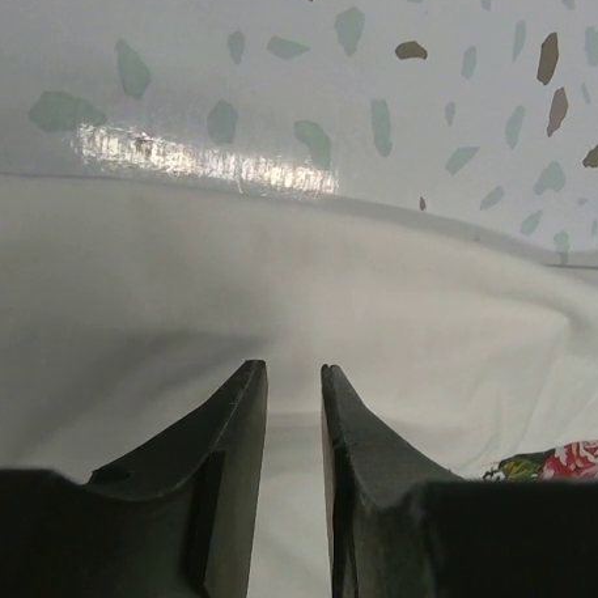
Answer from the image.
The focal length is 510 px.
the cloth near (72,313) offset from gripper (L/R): Left: 5.9 centimeters.
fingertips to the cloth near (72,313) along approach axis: 0.6 centimeters.
